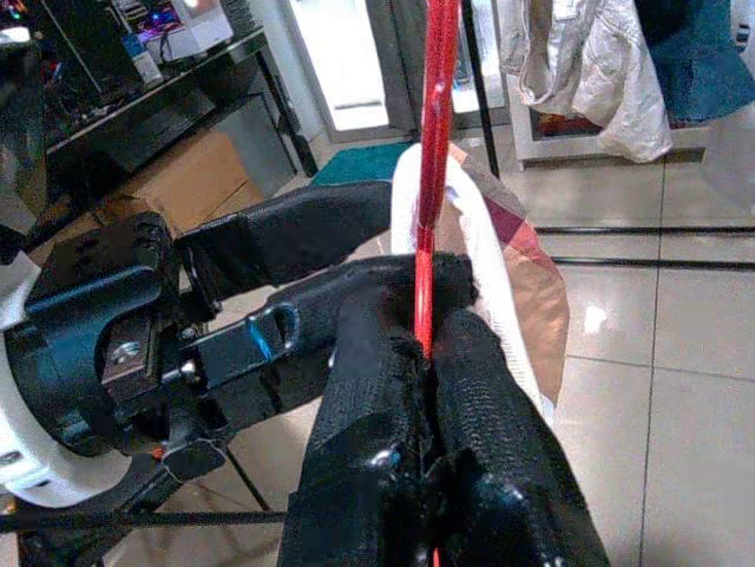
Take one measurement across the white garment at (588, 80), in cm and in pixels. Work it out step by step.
True size ~ 24.1 cm
Opposite edges: (519, 80), (657, 80)
Apparent size = 657 - 519 = 138 px
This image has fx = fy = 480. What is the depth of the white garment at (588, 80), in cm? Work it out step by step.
Depth = focal length * true size / apparent size = 480 * 24.1 / 138 = 83.8 cm
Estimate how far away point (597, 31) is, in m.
0.811
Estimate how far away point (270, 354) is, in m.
0.106
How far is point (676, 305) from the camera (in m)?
0.982
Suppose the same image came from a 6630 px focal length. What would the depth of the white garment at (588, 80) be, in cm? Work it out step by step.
Depth = focal length * true size / apparent size = 6630 * 24.1 / 138 = 1157.8 cm
